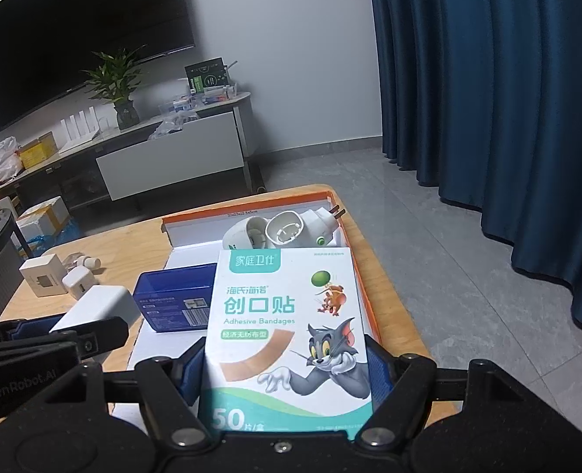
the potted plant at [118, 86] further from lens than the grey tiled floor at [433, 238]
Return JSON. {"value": true}
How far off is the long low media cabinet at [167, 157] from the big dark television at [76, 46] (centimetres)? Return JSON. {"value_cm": 86.8}
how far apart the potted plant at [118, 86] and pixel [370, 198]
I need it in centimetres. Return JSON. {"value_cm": 118.5}
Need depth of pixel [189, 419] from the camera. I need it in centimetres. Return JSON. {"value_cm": 5.8}
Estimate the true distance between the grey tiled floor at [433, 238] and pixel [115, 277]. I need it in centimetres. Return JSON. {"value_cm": 92.6}
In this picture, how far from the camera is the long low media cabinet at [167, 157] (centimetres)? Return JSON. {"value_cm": 117.8}
